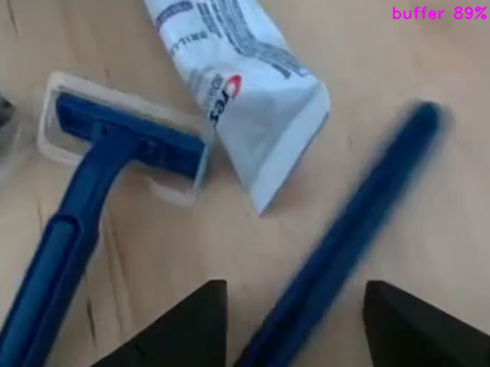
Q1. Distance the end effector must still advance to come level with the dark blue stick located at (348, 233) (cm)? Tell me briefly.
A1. Around 1 centimetre forward.

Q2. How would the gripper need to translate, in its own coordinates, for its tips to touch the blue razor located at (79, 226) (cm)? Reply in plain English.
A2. 5 centimetres left, 2 centimetres up and 0 centimetres forward to reach the blue razor located at (79, 226).

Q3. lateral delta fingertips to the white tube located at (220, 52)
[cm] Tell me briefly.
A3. Close to 2 centimetres left.

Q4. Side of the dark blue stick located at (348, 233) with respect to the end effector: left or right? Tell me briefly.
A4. My answer: right.

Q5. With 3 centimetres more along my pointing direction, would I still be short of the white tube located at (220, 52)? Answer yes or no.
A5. no

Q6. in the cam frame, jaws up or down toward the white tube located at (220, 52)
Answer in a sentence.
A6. Go up to aim at the white tube located at (220, 52).

